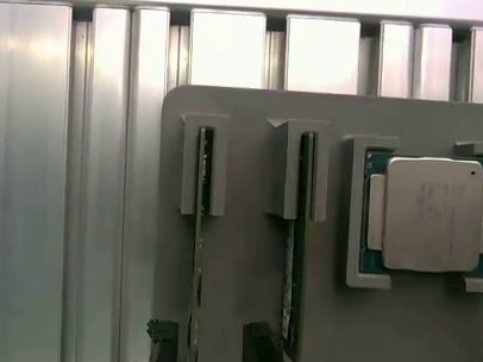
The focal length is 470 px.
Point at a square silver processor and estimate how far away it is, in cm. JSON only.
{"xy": [434, 195], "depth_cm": 17.6}
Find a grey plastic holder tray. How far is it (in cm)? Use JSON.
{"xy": [460, 338], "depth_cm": 19.2}
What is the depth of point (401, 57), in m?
0.20
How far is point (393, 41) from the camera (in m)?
0.20
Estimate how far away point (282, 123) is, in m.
0.19
